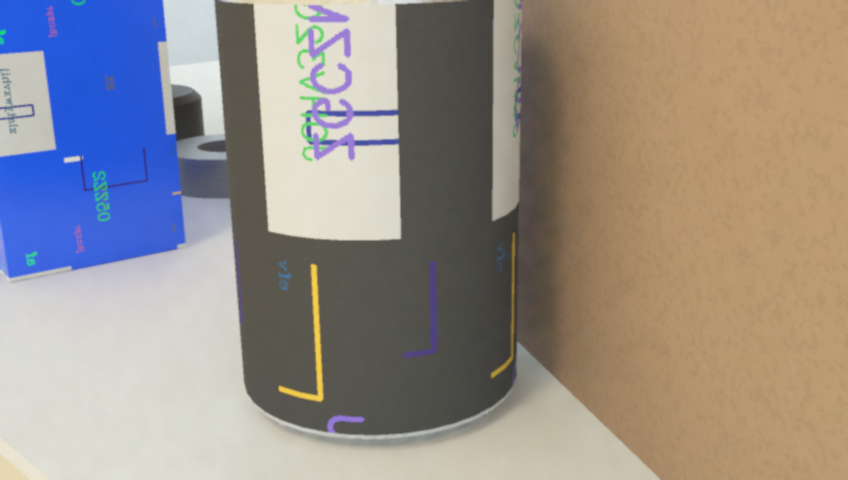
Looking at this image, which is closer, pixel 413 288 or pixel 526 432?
pixel 413 288

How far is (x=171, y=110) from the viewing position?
374 mm

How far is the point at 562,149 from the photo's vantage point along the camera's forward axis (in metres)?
0.252

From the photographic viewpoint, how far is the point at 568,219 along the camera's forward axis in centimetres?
25.3

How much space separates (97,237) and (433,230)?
195 mm

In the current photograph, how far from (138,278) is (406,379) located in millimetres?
164

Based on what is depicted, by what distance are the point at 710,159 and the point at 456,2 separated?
0.206 ft

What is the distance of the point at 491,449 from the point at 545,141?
0.083 m

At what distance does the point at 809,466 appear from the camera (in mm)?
169

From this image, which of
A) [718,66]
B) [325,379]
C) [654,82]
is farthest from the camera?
[325,379]

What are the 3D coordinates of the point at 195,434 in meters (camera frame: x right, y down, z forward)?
(-0.057, 0.049, 0.244)

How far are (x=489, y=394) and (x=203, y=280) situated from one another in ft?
0.489

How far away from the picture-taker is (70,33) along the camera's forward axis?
0.345 meters

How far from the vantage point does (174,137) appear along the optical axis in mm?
377

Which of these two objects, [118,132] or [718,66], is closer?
[718,66]

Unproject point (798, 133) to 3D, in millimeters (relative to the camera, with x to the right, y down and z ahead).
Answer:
(63, -18, 163)

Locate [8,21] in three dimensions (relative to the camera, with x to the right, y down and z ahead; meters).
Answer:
(-0.142, -0.075, 0.332)

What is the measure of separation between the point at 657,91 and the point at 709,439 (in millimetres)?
73

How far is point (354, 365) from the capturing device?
227 mm

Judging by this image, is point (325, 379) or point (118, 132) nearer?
point (325, 379)

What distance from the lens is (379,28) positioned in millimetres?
204

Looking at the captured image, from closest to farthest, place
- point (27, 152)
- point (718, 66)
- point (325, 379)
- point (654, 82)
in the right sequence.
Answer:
1. point (718, 66)
2. point (654, 82)
3. point (325, 379)
4. point (27, 152)

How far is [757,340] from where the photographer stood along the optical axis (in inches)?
7.09
